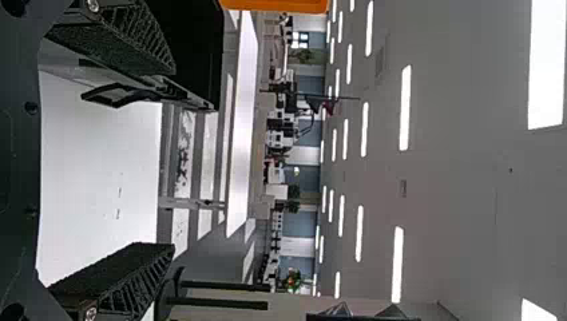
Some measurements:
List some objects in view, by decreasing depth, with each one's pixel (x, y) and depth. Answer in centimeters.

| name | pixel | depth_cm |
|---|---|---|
| green potted plant | [293, 206] | 1230.1 |
| ceiling light | [345, 139] | 892.7 |
| ceiling light | [369, 12] | 689.7 |
| ceiling light | [360, 211] | 674.4 |
| ceiling light | [407, 72] | 435.6 |
| ceiling light | [399, 233] | 427.5 |
| black metal frame | [174, 292] | 253.0 |

